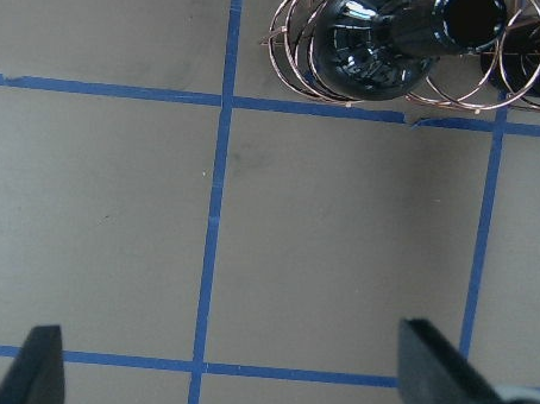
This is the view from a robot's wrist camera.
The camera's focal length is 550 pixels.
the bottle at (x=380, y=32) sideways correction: 3.4 in to the right
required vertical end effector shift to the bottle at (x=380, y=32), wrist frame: 3.8 in up
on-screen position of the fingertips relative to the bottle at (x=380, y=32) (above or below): below
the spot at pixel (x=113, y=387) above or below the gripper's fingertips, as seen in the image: below
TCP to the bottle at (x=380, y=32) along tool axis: 5.1 in
